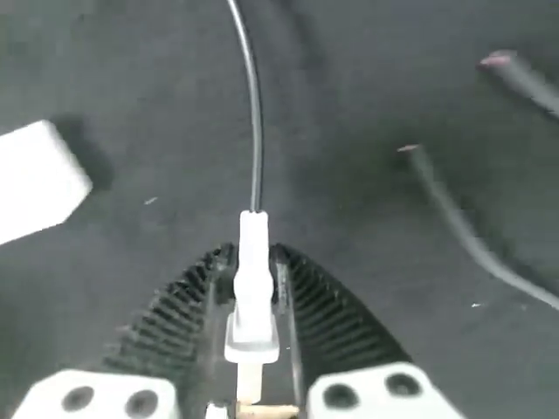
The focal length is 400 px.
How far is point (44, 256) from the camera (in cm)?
17.2
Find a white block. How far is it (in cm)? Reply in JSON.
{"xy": [37, 180], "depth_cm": 14.3}
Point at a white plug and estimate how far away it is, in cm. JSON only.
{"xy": [251, 305], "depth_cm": 12.1}
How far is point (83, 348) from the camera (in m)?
0.206
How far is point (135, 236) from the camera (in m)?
0.164
